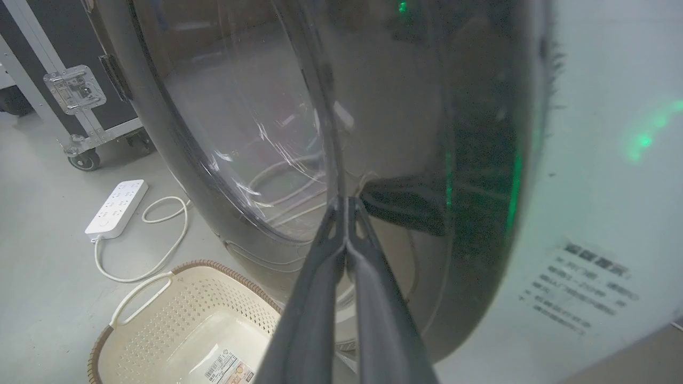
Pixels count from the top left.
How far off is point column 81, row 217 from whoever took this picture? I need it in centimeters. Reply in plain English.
Somewhere near 81.5 centimeters.
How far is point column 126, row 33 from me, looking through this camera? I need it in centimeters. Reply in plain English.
About 28.3 centimeters.
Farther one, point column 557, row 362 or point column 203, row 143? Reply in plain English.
Probably point column 203, row 143.
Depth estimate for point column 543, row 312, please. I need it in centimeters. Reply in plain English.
About 11.8 centimeters from the camera.
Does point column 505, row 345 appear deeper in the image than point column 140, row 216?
nope
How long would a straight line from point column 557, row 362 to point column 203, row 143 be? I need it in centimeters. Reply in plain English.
That's roughly 41.3 centimeters.
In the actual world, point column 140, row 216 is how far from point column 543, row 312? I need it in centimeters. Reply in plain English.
roughly 100.0 centimeters
